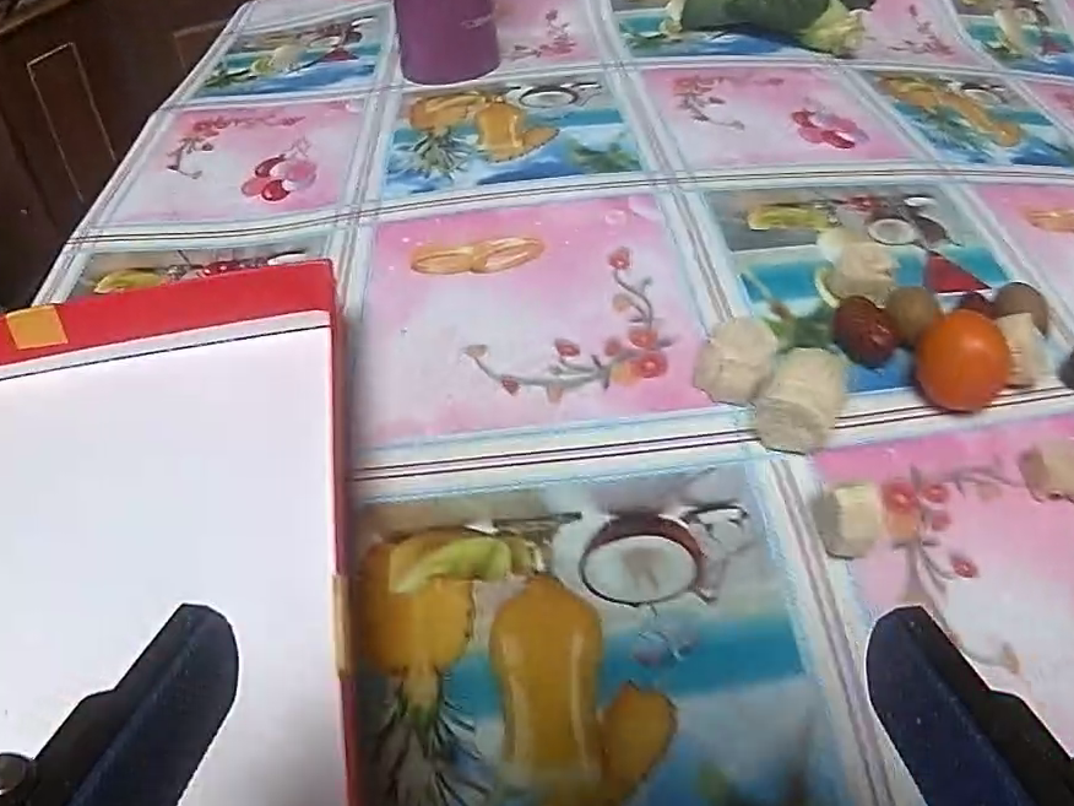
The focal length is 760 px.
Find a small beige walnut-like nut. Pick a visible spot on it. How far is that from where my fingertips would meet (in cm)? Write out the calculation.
Where the fingertips would meet: at (551, 588), depth ~ 13.1 cm
Small beige walnut-like nut: at (741, 351), depth ~ 23.2 cm
Ahead = object depth - fingertip depth = 23.2 - 13.1 = 10.1 cm
Right of the fingertips ~ 5.9 cm
Down from the fingertips ~ -4.7 cm
Total distance = sqrt(ahead**2 + right**2 + down**2) = sqrt(10.1**2 + 5.9**2 + (-4.7)**2) = 12.6 cm
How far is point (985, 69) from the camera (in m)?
0.447
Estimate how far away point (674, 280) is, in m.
0.285
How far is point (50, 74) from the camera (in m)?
1.082
